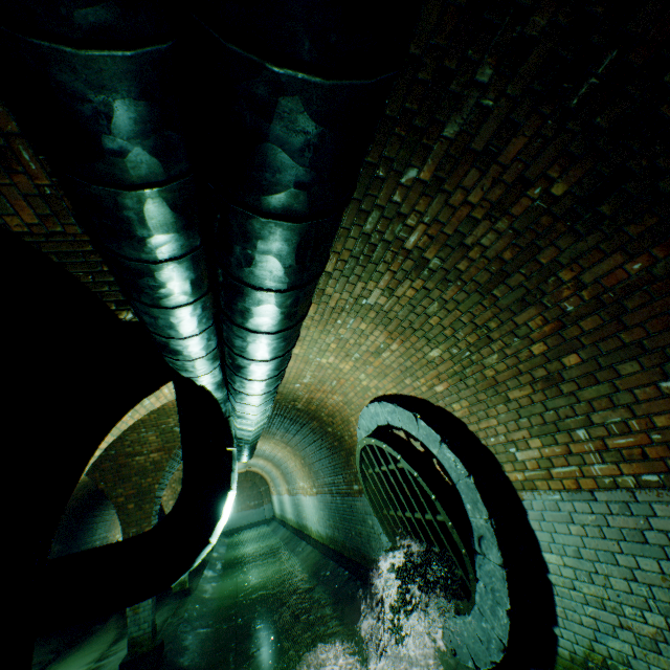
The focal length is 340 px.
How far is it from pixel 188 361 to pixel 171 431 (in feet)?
16.0

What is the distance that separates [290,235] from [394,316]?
2.53m

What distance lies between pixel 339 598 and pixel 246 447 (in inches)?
173

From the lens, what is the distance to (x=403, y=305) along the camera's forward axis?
349 cm

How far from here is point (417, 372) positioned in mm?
4219

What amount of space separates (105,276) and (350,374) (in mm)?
3600

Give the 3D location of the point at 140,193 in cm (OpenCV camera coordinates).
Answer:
(-82, -60, 141)

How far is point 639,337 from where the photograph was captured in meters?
2.17

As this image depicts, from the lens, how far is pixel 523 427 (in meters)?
3.18

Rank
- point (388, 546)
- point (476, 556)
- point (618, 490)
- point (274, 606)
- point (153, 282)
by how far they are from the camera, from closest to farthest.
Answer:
point (153, 282) < point (618, 490) < point (476, 556) < point (388, 546) < point (274, 606)

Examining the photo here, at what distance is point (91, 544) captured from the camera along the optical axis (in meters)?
16.0

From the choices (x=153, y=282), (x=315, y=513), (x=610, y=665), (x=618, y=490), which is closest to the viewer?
(x=153, y=282)

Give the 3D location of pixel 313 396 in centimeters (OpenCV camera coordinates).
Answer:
(-45, 127, 696)

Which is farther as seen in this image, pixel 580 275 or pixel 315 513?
pixel 315 513

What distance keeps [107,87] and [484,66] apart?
5.59ft

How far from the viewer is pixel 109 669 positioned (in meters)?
7.40

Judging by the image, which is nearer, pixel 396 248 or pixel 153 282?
pixel 153 282

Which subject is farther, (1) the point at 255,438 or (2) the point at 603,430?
(1) the point at 255,438

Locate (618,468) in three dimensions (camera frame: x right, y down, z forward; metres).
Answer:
(2.09, 0.99, 2.48)

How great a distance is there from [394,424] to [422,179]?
3.53m

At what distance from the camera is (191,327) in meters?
2.58

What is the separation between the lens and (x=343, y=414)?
6836 mm

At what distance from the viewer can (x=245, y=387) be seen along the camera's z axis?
324 cm
